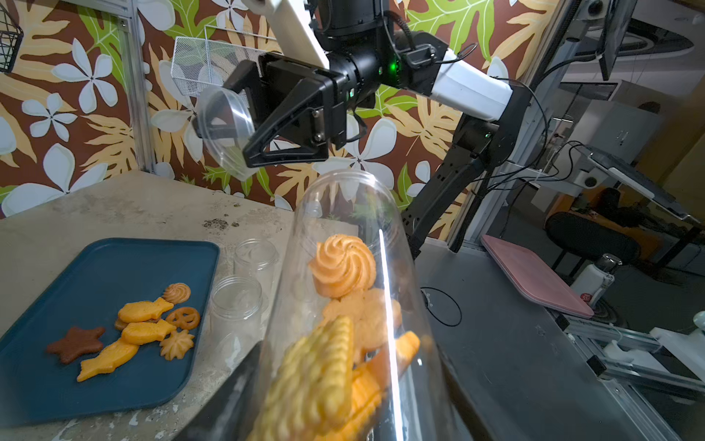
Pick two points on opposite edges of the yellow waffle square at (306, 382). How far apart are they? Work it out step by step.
Actual size ≈ 2.1 cm
Endpoints: (278, 370), (351, 402)
Size in pixels = √((351 − 278)² + (402 − 370)²) = 80 px
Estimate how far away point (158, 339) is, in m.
0.35
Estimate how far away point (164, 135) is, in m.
0.77
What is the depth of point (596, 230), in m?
1.03
